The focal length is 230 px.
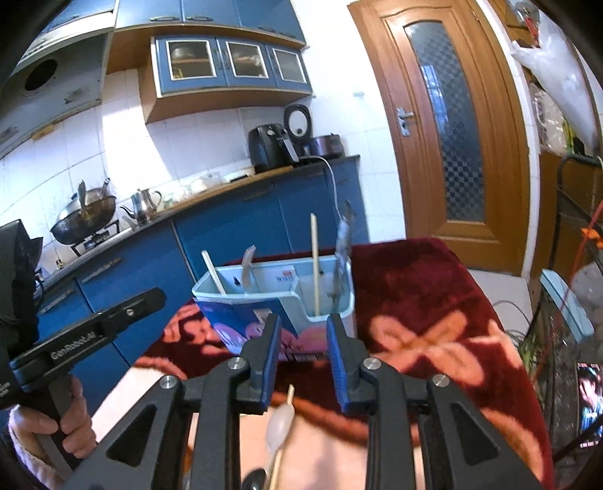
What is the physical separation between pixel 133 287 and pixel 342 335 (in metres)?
0.737

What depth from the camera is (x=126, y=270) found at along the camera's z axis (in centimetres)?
56.7

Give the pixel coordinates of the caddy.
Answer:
(271, 286)

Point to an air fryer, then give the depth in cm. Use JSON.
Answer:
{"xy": [270, 147], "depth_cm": 116.1}

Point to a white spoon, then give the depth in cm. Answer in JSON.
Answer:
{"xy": [279, 424], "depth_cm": 18.0}

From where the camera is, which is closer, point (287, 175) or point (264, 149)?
point (287, 175)

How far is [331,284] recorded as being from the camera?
0.273 meters

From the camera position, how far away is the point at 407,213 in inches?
54.39

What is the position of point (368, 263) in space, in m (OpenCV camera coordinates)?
(0.134, 0.003, 0.454)

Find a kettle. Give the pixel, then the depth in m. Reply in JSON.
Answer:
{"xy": [145, 203], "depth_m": 0.905}

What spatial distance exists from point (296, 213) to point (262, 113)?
95.9 centimetres

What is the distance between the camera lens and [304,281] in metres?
0.283

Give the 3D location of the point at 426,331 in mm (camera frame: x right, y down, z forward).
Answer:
(166, 93, 269)

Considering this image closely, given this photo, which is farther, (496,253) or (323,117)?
(323,117)

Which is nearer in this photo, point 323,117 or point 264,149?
point 264,149

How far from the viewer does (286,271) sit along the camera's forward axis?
11.20 inches

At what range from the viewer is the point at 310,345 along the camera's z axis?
9.94 inches

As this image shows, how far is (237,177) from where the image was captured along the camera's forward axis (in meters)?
1.085

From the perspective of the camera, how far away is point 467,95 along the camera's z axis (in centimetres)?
77.1

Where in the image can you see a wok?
(83, 218)

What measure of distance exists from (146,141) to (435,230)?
180.4 centimetres

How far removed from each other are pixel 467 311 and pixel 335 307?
19.2 centimetres
